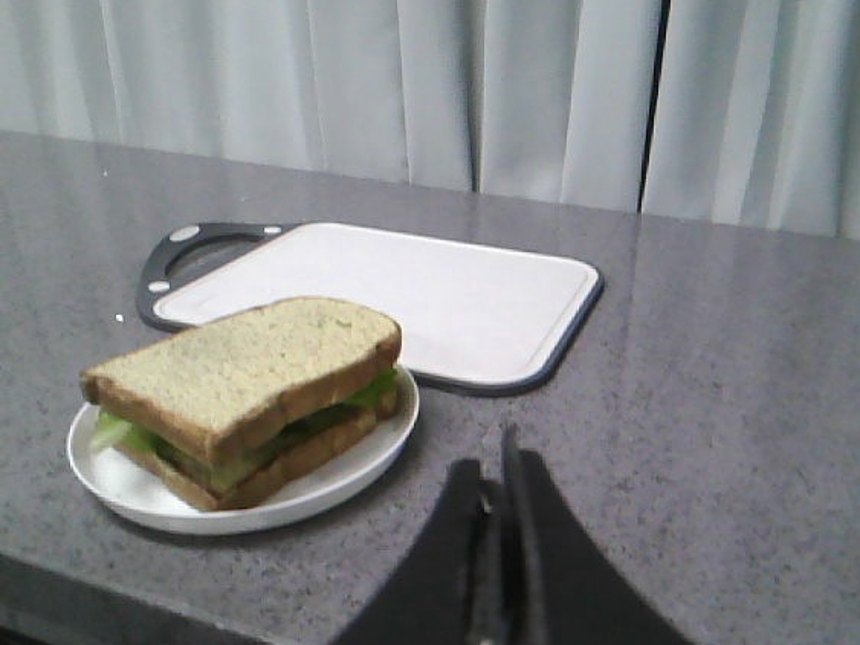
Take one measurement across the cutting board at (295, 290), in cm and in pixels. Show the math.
Real size: about 35.8 cm
Edges: (144, 268), (573, 333)
Size in pixels = sqrt((573 - 144)^2 + (333 - 268)^2) = 434 px
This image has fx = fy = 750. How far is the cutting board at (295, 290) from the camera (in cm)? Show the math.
Depth = focal length * real size / size in pixels = 750 * 35.8 / 434 = 61.9 cm
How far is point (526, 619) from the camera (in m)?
0.078
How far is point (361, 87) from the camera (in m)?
0.888
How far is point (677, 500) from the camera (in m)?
0.393
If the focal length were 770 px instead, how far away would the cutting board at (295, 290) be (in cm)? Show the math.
Depth = focal length * real size / size in pixels = 770 * 35.8 / 434 = 63.5 cm
